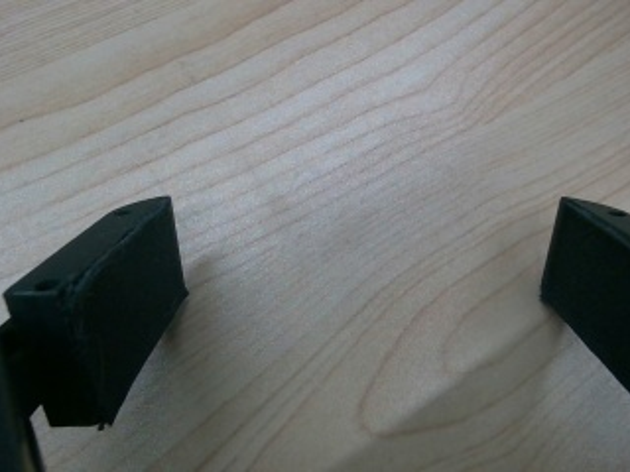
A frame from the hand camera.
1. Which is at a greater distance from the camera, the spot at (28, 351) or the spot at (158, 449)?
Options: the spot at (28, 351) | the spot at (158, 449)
the spot at (158, 449)
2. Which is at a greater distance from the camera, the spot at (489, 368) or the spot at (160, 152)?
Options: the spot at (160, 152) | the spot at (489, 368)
the spot at (160, 152)
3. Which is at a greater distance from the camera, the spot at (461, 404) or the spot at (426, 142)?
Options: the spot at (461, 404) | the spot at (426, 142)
the spot at (426, 142)
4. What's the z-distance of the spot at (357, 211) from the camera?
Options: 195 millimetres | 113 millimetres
113 millimetres
